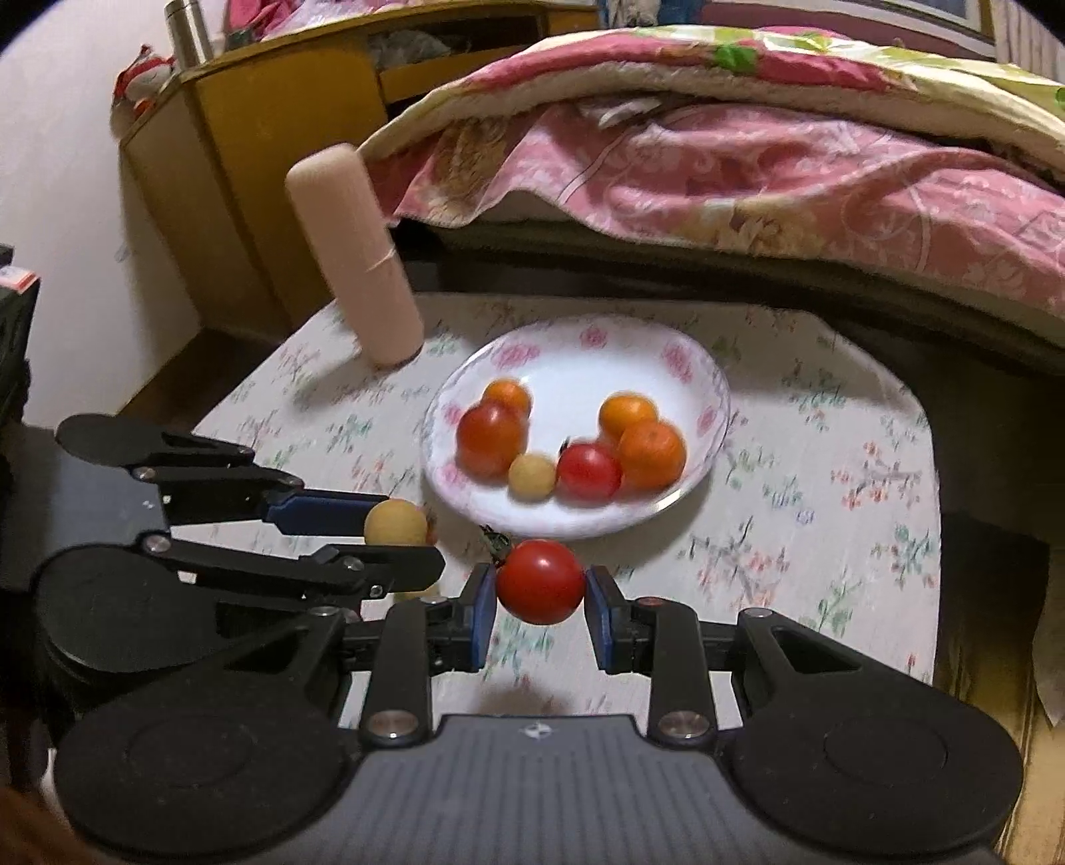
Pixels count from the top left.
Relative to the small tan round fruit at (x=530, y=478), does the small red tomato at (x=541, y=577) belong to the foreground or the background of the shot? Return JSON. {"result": "the foreground"}
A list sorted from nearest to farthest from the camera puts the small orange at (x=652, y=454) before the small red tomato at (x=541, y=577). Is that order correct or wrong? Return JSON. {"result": "wrong"}
